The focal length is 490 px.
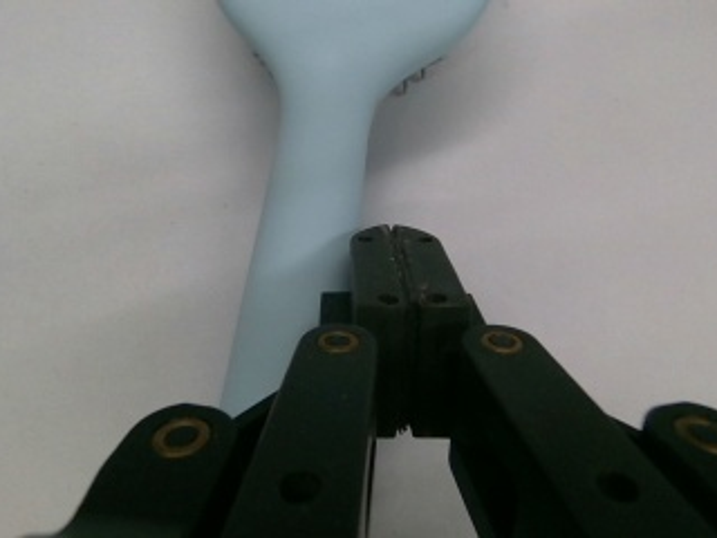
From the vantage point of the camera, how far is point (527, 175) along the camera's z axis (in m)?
0.137

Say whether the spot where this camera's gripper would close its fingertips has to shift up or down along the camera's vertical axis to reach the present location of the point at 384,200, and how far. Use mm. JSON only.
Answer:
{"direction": "up", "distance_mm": 21}

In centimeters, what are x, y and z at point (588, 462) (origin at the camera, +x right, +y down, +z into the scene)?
(2.4, 2.0, 5.1)

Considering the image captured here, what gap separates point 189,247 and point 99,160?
0.036m

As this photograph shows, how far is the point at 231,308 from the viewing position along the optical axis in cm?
12.8

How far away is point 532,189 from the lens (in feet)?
0.448

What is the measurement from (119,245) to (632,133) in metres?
0.148

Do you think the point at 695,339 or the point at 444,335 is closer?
the point at 444,335

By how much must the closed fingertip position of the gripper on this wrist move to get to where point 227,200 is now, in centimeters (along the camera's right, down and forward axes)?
(-4.6, -2.1, 2.1)

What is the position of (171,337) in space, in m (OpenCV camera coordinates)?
(-0.048, 0.018, 0.126)

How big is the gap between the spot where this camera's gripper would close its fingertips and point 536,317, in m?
0.044

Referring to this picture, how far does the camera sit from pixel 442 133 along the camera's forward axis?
139mm

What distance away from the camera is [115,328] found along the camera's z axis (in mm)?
125

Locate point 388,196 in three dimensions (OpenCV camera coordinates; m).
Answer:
(0.008, -0.020, 0.135)

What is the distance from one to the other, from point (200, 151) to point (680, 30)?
148 mm

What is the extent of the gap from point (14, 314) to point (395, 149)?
110mm

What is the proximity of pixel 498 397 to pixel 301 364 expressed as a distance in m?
0.027

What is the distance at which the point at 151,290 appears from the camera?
0.127m

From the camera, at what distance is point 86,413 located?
0.398ft

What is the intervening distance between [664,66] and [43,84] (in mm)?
181

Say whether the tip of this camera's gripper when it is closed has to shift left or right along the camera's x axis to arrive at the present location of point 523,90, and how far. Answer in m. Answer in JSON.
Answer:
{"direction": "right", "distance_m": 0.038}

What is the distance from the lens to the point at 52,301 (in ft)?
0.413

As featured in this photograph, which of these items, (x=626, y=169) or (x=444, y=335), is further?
(x=626, y=169)

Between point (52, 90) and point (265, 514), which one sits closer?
point (265, 514)

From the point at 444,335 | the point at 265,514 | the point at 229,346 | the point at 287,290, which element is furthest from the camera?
the point at 229,346

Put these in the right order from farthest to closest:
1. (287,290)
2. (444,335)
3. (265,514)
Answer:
(287,290), (444,335), (265,514)

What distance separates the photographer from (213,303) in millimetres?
128
